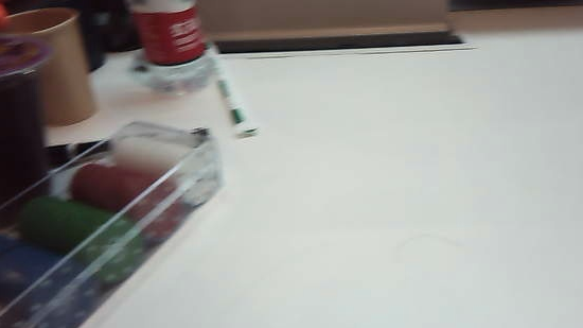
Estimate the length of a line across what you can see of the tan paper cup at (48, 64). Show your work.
True span ≈ 11.0 cm
Edge pixels: (38, 10), (60, 124)
Apparent span = sqrt((60 - 38)^2 + (124 - 10)^2) = 116 px
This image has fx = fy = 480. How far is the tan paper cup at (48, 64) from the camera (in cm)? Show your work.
Distance = focal length * true span / apparent span = 480 * 11.0 / 116 = 45.5 cm
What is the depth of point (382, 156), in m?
0.396
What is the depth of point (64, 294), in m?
0.249
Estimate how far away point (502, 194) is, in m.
0.347
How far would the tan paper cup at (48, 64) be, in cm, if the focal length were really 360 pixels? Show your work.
Distance = focal length * true span / apparent span = 360 * 11.0 / 116 = 34.1 cm
